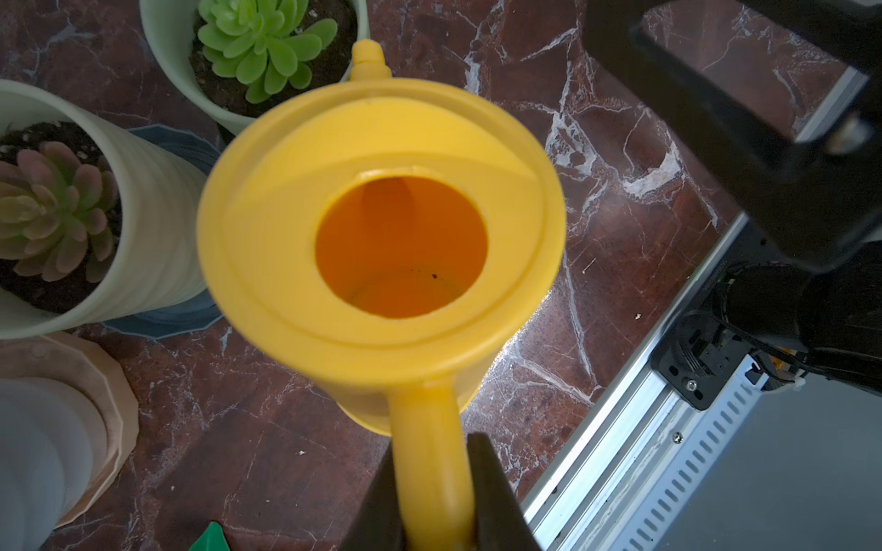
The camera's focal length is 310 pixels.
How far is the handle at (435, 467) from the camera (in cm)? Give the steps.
Physical span ≈ 1.4 cm
Opposite edges: (395, 474), (468, 462)
Span in the image = √((468 - 395)² + (474 - 462)²) = 74 px
Distance from the camera = focal length × physical span / span in the image = 310 × 1.4 / 74 = 5.9 cm
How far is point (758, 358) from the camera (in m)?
0.302
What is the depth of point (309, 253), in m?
0.069
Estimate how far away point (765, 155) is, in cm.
6.7
